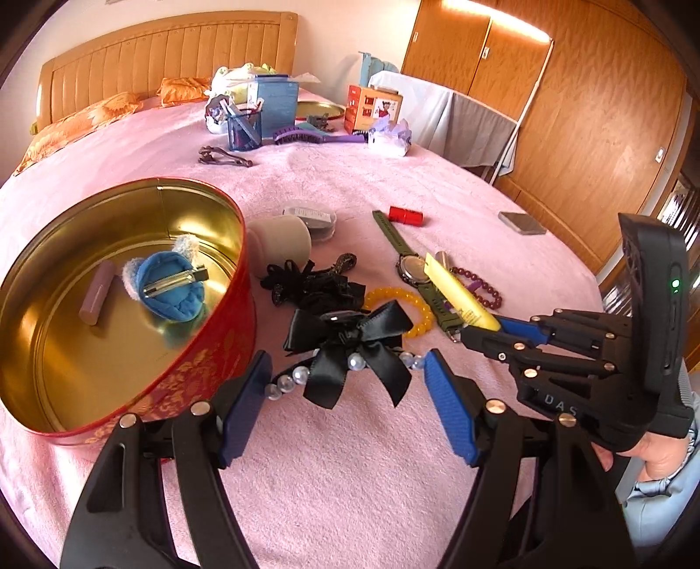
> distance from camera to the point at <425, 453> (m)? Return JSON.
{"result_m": 0.159}
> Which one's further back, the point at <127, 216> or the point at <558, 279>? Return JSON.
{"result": "point at <558, 279>"}
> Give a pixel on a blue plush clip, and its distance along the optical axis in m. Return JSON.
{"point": [167, 284], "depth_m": 0.181}
